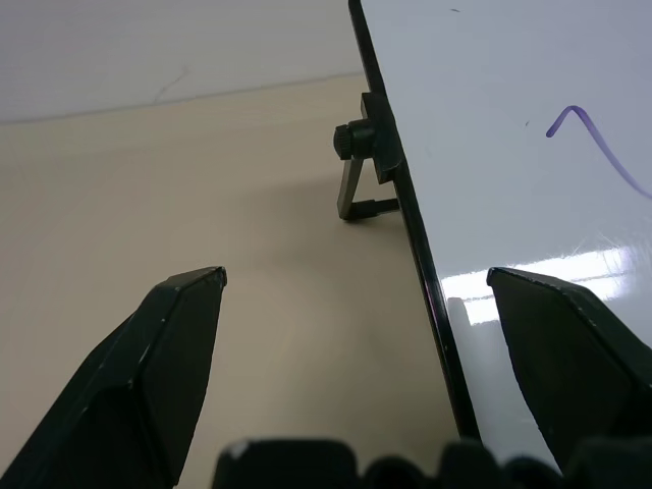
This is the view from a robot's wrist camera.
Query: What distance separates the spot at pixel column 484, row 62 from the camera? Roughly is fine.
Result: 6 inches.
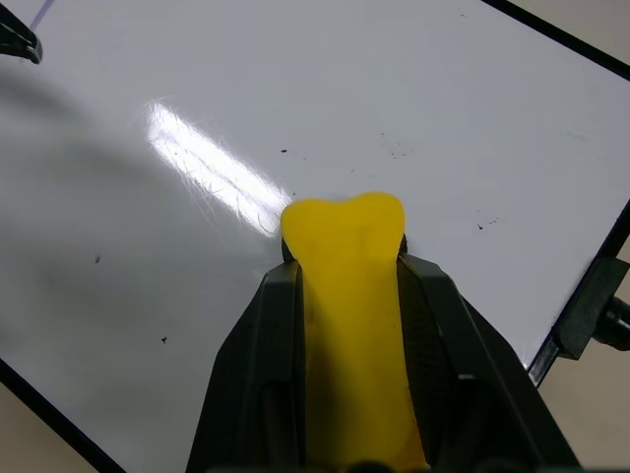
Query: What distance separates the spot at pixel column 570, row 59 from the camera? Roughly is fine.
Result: 5 inches.
